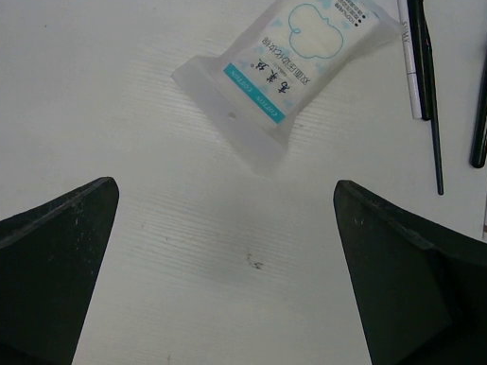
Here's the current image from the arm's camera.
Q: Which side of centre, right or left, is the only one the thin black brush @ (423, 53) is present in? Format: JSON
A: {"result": "right"}
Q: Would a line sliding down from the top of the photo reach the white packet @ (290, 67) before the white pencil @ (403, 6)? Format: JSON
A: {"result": "no"}
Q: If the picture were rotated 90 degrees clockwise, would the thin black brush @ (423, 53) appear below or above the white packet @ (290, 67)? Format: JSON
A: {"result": "below"}
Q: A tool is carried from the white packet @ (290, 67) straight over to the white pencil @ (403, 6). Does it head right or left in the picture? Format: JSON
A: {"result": "right"}
